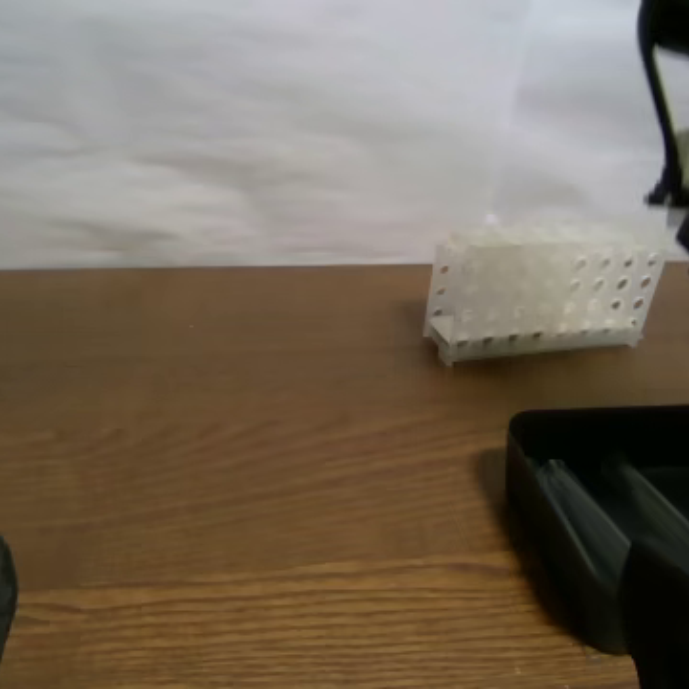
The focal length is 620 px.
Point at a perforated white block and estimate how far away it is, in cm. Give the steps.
Pixel: (544, 286)
Edge pixels: (429, 300), (660, 276)
Apparent size = √((660 - 429)² + (300 - 276)²) = 232 px
Physical size ≈ 18.4 cm
Distance from the camera = focal length · physical size / apparent size = 620 · 18.4 / 232 = 49.2 cm
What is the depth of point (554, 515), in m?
0.302
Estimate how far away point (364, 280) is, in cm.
61.6
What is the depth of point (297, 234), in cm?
62.6
